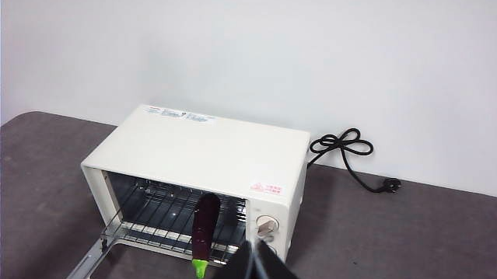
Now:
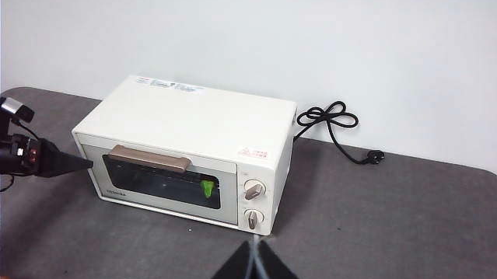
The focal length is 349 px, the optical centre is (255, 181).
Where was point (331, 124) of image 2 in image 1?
[345, 151]
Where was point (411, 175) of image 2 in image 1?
[429, 204]
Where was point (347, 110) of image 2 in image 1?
[361, 137]
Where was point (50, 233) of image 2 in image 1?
[57, 266]
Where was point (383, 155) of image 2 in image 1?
[399, 183]
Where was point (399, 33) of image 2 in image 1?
[416, 62]
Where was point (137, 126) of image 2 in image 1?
[147, 158]
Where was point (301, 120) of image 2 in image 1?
[314, 147]
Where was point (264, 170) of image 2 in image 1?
[277, 206]
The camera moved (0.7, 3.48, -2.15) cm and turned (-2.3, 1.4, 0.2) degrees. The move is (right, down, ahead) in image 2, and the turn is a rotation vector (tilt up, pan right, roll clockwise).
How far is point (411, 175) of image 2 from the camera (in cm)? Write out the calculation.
In image 1: (429, 204)
Lens distortion: small
Corrected for the turn = (429, 204) rotated by (2.3, -1.4, -0.2) degrees = (418, 189)
Shift in y = 189 − 175 = 14 px
Pixels from centre = 189 − 181 = 8 px
Depth = (focal length × move down − pixels from centre × move ahead) ÷ shift = (349 × 3.48 − 8 × (-2.15)) ÷ 14 = (1214.52 − (-17.2)) ÷ 14 = 1231.72 ÷ 14 = 88.0 cm
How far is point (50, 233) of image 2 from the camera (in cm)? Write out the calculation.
In image 1: (57, 266)
Lens distortion: small
Corrected for the turn = (57, 266) rotated by (2.3, -1.4, -0.2) degrees = (48, 253)
Shift in y = 253 − 233 = 20 px
Pixels from centre = 253 − 181 = 72 px
Depth = (focal length × move down − pixels from centre × move ahead) ÷ shift = (349 × 3.48 − 72 × (-2.15)) ÷ 20 = (1214.52 − (-154.8)) ÷ 20 = 1369.32 ÷ 20 = 68.5 cm
